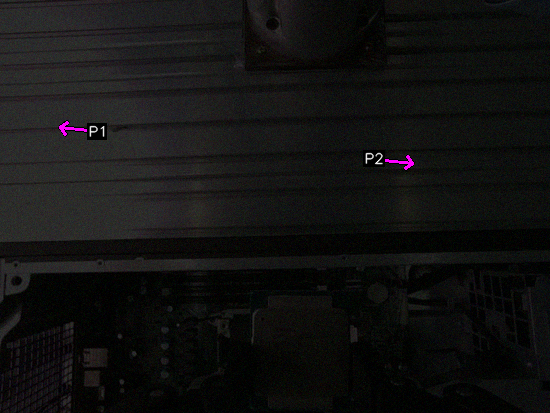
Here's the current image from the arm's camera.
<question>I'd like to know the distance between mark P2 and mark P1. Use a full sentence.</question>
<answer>The vector from mark P2 to mark P1 has a length of 40 cm.</answer>
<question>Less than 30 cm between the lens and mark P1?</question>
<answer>no</answer>
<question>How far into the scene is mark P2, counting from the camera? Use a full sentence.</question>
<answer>From the lens, mark P2 is about 36 cm away.</answer>
